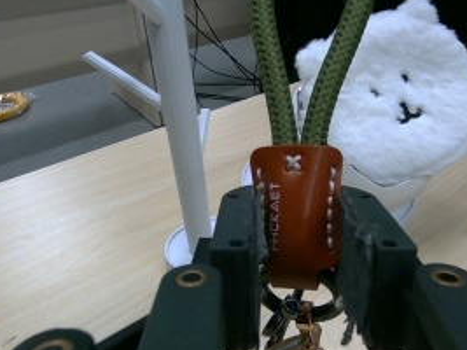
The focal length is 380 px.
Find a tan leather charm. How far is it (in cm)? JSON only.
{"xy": [294, 170], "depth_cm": 9.5}
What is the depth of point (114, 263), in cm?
30.7
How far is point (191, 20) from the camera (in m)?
1.612
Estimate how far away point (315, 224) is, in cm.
9.5
